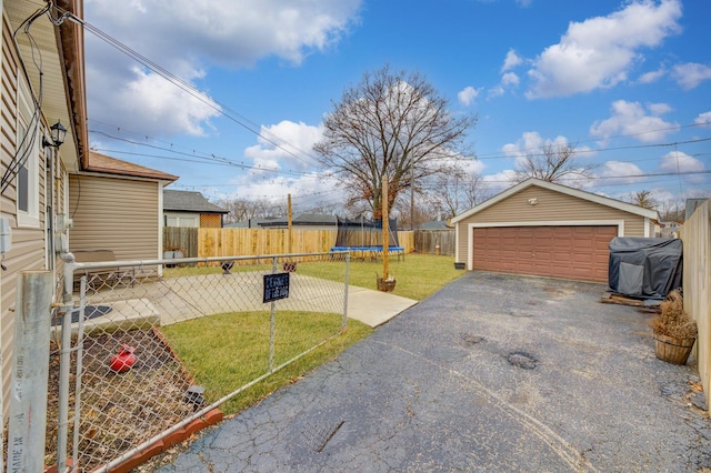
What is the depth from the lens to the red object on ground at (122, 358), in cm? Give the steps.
Edge pixels: (134, 347), (113, 372)
Real size across the view ≈ 31.3 cm
Apparent size = √((134 - 113)² + (372 - 347)²) = 33 px
Focal length ≈ 310 px
Distance = focal length × real size / apparent size = 310 × 31.3 / 33 = 294.0 cm
